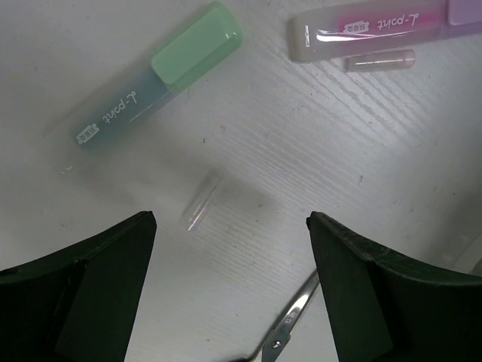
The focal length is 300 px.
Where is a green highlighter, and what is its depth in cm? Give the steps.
Pixel: (205, 41)
Endpoints: (129, 70), (158, 108)
Apparent size = √((158 − 129)² + (108 − 70)²) = 48 px
True size ≈ 2.3 cm
Depth = focal length × true size ÷ apparent size = 300 × 2.3 ÷ 48 = 14.4 cm
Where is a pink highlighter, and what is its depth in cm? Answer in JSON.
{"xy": [367, 26], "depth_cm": 14.4}
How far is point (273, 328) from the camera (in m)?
0.208
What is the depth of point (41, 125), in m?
0.155
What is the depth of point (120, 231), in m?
0.113
